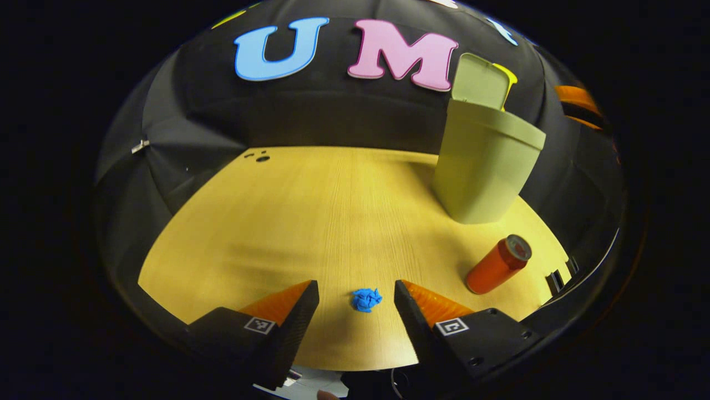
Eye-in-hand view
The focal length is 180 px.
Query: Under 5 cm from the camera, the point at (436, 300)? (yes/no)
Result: No
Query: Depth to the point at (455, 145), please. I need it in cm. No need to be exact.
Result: Looks like 33 cm.
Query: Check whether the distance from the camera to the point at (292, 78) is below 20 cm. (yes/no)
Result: No
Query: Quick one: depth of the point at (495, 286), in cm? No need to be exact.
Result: It's about 18 cm away.
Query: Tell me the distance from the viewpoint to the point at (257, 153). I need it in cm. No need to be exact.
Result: I'd estimate 57 cm.
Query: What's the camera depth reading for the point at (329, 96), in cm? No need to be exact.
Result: The point at (329, 96) sits about 46 cm away.
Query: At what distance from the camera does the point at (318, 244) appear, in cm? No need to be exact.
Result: It's 28 cm away.
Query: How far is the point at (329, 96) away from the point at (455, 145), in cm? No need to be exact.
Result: Looks like 41 cm.
